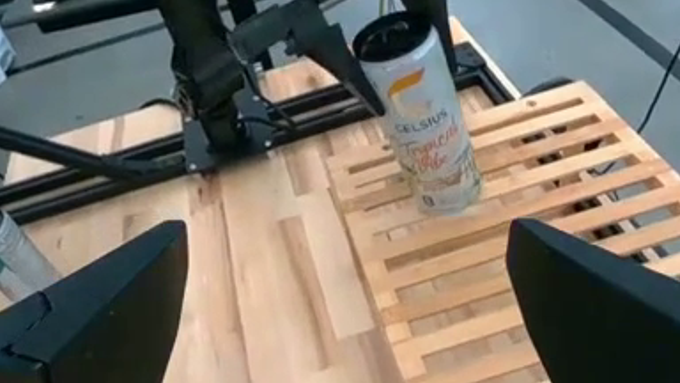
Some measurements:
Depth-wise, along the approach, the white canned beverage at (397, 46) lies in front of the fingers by 27.5 centimeters.
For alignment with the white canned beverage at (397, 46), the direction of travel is right.
